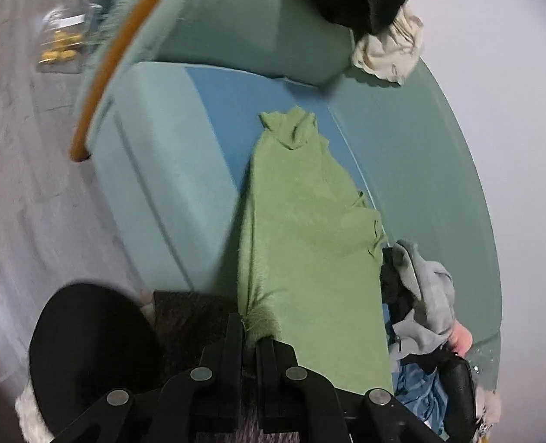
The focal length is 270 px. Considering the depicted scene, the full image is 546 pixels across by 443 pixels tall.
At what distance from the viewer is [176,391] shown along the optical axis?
2.61 inches

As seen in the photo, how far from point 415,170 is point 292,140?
0.480m

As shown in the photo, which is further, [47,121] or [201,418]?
[47,121]

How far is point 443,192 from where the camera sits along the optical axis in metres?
0.670

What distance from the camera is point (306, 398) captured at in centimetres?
6.8

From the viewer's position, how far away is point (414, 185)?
70.8cm

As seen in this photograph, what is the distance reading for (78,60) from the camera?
526 millimetres

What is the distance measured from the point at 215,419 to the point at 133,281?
53.8cm

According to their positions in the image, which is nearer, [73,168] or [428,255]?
[73,168]

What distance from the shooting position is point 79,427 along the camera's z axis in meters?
0.042

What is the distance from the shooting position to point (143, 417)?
0.187 feet

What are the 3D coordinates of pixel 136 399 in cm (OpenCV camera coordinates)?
(-4.3, 5.7, 6.4)

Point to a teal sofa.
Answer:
(173,181)

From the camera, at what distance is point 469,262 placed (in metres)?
0.676

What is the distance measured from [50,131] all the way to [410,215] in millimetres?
1007

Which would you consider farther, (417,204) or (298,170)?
(417,204)

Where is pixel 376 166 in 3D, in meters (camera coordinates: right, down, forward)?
(0.311, -0.168, 0.746)

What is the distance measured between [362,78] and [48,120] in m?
0.845
